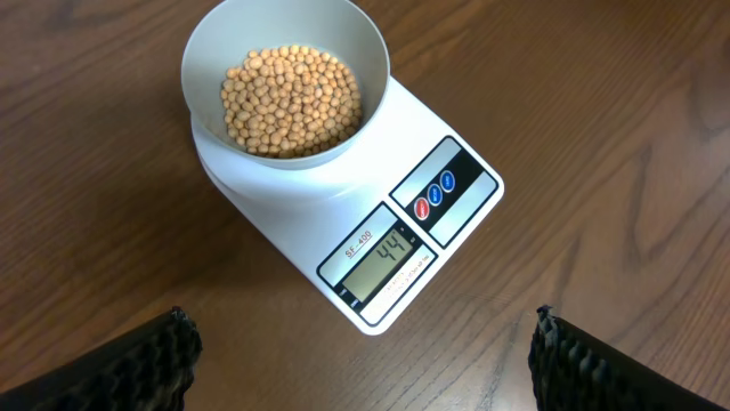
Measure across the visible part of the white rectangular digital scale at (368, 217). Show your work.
Real size ≈ 15.1 cm
Opposite edges: (272, 242), (416, 98)
Size in pixels = √((416 − 272)² + (242 − 98)²) = 204 px
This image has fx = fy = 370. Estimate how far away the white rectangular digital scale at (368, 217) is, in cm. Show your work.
Distance from the camera = focal length × real size / size in pixels = 370 × 15.1 / 204 = 27.4 cm
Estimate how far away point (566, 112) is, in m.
0.319
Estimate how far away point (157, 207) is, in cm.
26.9
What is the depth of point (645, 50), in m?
0.345
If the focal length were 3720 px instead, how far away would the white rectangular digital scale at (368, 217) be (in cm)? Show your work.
Distance from the camera = focal length × real size / size in pixels = 3720 × 15.1 / 204 = 275.4 cm
